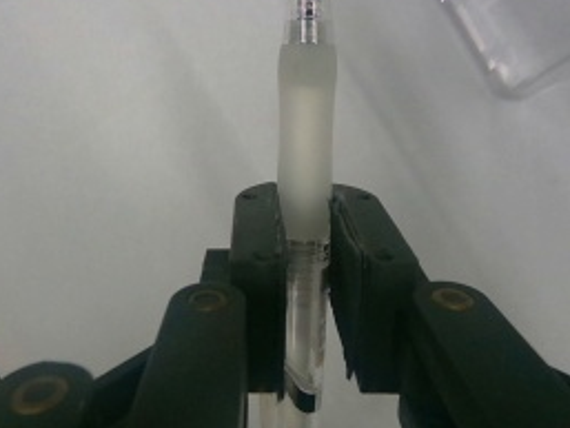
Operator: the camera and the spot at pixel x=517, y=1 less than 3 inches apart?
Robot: No
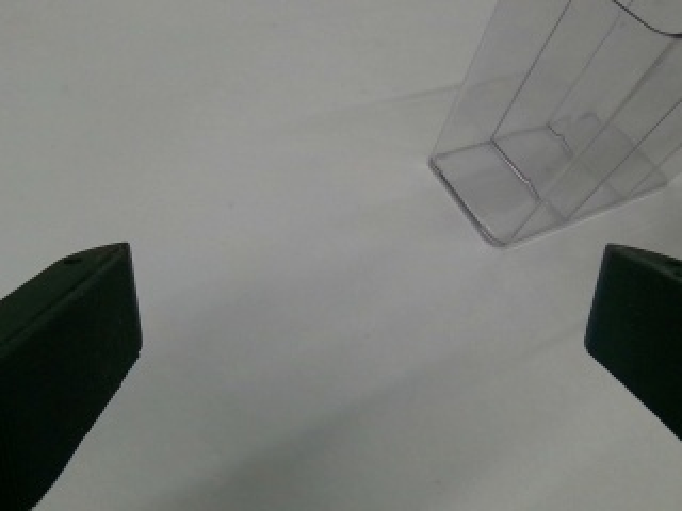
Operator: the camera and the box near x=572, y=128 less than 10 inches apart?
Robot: Yes
